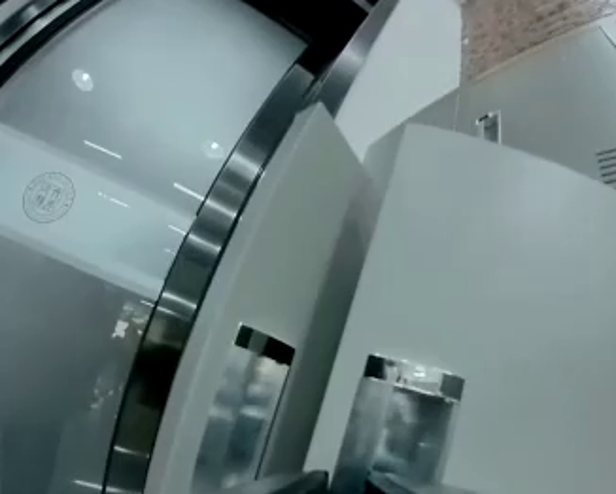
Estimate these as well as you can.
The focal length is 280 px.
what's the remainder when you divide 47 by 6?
the remainder is 5, since 6 times 7 is 42.
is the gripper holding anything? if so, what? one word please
nothing
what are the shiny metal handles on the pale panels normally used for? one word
opening
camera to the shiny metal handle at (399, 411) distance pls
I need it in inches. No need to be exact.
4
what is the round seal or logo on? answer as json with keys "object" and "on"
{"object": "round seal", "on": "glossy glass-like panel"}
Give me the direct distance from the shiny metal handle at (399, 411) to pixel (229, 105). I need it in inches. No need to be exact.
40
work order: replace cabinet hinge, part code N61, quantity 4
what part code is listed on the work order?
part code N61
